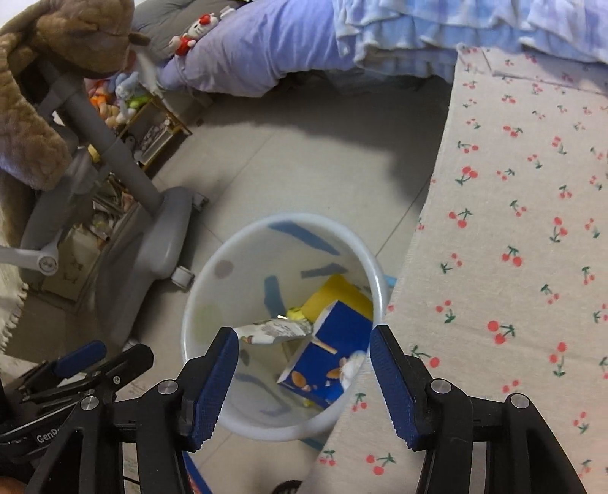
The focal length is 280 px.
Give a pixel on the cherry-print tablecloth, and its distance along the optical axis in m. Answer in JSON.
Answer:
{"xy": [513, 228], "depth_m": 0.143}

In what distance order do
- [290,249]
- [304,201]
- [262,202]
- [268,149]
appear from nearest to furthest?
1. [290,249]
2. [304,201]
3. [262,202]
4. [268,149]

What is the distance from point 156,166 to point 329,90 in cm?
108.1

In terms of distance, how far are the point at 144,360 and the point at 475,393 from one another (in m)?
0.201

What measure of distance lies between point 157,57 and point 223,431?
161.4 cm

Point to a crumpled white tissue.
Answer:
(353, 367)

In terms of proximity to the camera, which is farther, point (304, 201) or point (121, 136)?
point (121, 136)

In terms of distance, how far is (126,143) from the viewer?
126.2 cm

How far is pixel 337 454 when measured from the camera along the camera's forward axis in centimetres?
13.6

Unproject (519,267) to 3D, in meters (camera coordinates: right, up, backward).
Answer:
(0.125, -0.006, -0.132)

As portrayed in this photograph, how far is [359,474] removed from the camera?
0.125 meters

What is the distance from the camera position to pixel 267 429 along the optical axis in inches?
6.77

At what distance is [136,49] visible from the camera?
105.8cm

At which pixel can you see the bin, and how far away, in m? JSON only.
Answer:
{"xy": [304, 217], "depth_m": 0.236}

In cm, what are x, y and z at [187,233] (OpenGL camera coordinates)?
(-40.5, 8.1, -90.6)

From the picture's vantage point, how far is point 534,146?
0.152 meters

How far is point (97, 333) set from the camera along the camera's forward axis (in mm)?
966

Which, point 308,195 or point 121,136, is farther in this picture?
point 121,136

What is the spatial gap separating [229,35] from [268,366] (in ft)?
2.981

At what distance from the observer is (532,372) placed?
0.105 m
